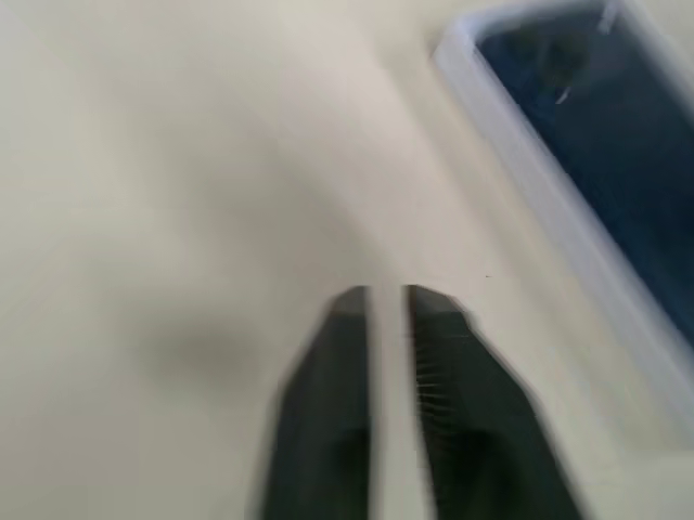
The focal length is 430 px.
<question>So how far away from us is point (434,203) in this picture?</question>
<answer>13 cm.</answer>
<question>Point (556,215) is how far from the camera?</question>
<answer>13 cm.</answer>
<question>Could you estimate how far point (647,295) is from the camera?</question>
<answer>12 cm.</answer>
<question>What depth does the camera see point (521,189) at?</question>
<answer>14 cm.</answer>
